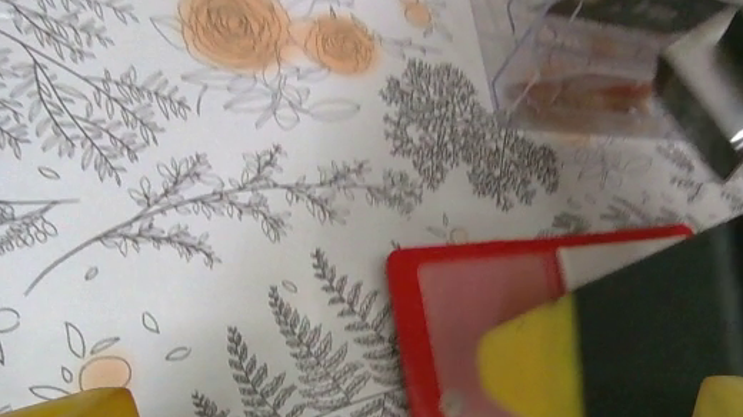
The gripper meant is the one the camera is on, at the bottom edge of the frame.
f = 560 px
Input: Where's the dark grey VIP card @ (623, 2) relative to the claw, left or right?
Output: To bring the tool in line with the dark grey VIP card @ (623, 2), nudge it right.
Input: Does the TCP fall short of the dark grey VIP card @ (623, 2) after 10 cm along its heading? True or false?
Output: true
